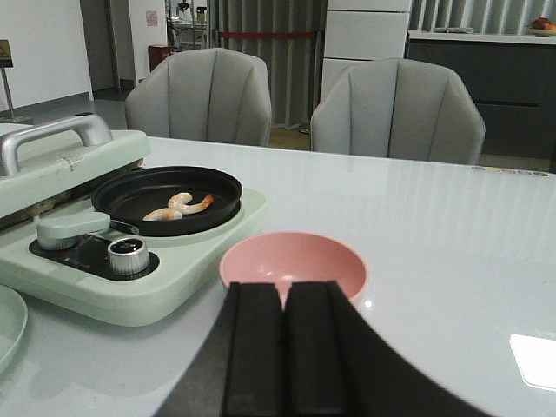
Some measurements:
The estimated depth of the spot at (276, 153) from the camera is 89 centimetres.
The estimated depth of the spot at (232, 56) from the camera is 136 centimetres.
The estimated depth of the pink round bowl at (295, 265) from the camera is 42 centimetres.
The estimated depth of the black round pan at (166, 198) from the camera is 52 centimetres.
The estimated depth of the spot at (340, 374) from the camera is 8 centimetres.
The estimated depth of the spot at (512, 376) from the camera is 35 centimetres.
